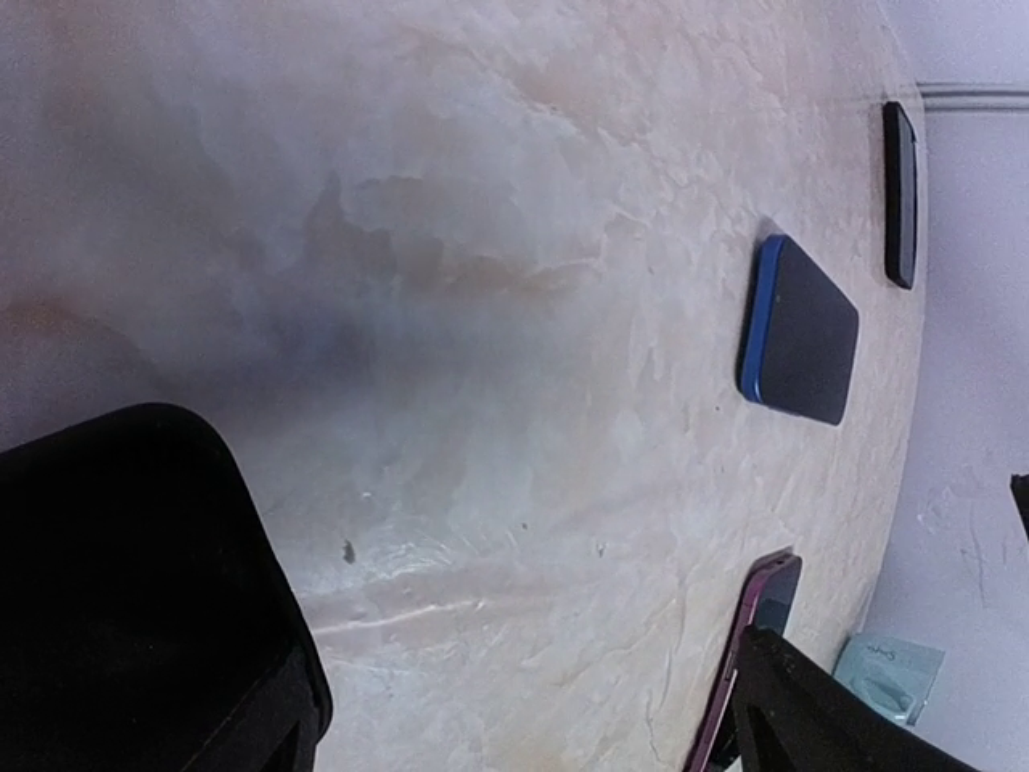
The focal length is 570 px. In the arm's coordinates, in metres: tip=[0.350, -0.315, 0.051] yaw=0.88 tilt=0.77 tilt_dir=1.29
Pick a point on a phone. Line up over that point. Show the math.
Phone: at (769, 587)
Going straight down, the gripper lands at: (400, 583)
Error right in the picture: about 0.199 m
Error up in the picture: about -0.084 m
Picture right, in the arm's axes = (cos(yaw), sin(yaw)) = (cos(0.88), sin(0.88)) = (0.637, 0.771)
Picture up, in the arm's axes = (-sin(yaw), cos(yaw)) = (-0.771, 0.637)
Move = error right * picture right + error up * picture up = 0.199 * (0.637, 0.771) + (-0.084) * (-0.771, 0.637) = (0.192, 0.100) m
Target = tip + move = (0.350, -0.315) + (0.192, 0.100) = (0.542, -0.215) m
Length of the move = sqrt(0.192^2 + 0.100^2) = 0.216 m
Lined up before the move (within 0.02 m)? 0.216 >= 0.02, so no
